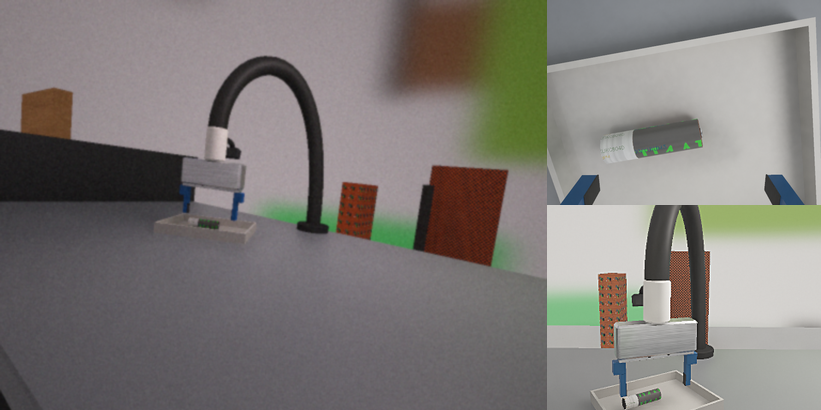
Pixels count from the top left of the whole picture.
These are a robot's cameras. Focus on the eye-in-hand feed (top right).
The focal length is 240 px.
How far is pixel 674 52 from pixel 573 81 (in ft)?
0.248

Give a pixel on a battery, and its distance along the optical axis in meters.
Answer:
(651, 141), 0.160 meters

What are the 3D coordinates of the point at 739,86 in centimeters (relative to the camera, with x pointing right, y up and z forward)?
(4.0, 1.1, 17.1)

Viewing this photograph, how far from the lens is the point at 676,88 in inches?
6.76

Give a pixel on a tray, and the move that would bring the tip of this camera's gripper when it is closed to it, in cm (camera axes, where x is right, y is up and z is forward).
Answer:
[706,83], offset (1.8, 6.6, 1.7)

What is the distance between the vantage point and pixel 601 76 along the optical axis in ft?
0.556

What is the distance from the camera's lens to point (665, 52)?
0.542 ft

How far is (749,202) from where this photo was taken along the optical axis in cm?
19.5

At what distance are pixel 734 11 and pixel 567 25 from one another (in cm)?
11.6

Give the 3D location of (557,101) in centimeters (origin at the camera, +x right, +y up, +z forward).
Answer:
(-9.4, 0.1, 17.4)

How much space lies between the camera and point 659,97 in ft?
0.568

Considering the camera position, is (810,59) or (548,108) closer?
(810,59)

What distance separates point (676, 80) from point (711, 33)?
42 millimetres

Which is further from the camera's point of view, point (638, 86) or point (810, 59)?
point (638, 86)

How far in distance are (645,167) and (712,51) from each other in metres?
0.104

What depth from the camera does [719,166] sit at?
0.613 feet

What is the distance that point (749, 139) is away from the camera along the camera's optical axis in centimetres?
18.1

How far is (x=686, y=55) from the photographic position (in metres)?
0.166

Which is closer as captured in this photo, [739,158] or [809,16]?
[809,16]
